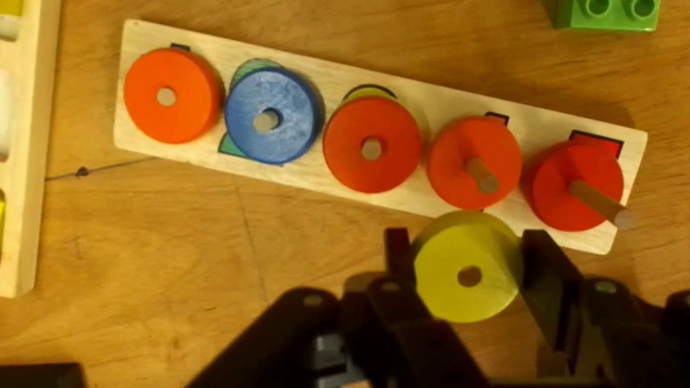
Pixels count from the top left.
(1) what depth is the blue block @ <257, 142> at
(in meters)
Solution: 0.213
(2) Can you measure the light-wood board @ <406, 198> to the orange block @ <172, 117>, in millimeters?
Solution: 101
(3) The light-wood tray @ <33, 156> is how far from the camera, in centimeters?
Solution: 22.6
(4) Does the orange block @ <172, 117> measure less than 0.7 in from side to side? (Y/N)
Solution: N.
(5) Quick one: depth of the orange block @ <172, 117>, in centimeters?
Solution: 21.0
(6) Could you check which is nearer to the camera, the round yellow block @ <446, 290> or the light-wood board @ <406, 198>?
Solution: round yellow block
